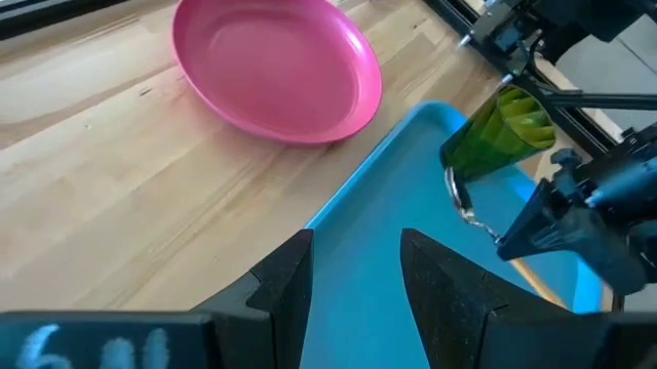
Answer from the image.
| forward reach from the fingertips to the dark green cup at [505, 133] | 273 millimeters. |
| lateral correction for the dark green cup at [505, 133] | Right by 184 millimeters. |
